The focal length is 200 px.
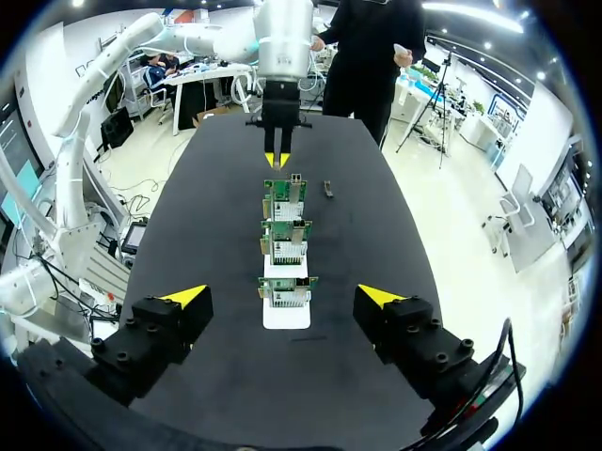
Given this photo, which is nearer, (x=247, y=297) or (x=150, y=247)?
(x=247, y=297)

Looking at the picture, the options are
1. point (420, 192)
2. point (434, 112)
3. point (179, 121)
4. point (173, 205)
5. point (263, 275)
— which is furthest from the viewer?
point (434, 112)

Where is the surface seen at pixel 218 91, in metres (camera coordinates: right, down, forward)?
(-0.969, -1.738, 2.155)

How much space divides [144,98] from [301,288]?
4186 mm

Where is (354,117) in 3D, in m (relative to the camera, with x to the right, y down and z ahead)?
(0.368, -0.591, 1.002)

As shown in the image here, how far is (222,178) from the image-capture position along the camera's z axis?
19.86 inches

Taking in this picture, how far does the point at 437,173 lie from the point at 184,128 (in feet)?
10.629

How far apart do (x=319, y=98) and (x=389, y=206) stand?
2373 millimetres

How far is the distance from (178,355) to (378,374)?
34.3 cm

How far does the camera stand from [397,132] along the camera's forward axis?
2.341 m

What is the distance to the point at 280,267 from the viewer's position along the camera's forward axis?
36.2cm

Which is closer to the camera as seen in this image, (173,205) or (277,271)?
(277,271)

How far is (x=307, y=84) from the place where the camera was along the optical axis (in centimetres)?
210.3

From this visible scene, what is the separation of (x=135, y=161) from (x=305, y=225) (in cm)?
257.6

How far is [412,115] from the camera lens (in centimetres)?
251.4

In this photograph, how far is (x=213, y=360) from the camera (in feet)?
0.838

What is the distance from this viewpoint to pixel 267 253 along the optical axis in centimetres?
30.8

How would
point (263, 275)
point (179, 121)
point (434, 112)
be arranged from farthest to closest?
1. point (434, 112)
2. point (179, 121)
3. point (263, 275)

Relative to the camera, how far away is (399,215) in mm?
445

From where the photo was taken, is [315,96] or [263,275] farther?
[315,96]

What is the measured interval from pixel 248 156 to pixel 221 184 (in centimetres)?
13.0

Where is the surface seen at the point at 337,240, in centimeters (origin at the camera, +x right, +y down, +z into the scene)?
(9.6, 4.2, 40.3)

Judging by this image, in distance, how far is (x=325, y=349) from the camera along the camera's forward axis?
276mm
